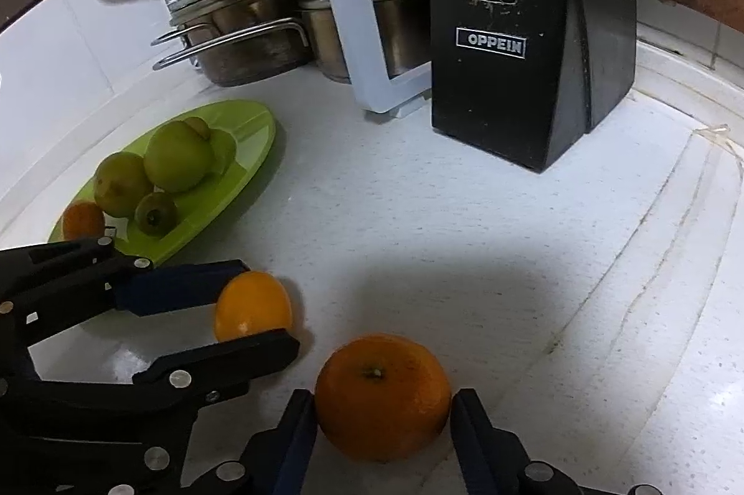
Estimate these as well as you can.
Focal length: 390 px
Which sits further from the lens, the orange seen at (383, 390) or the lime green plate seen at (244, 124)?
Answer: the lime green plate
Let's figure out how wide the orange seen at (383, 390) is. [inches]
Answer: 1.6 in
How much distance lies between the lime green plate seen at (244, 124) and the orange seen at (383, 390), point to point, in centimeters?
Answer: 24.4 cm
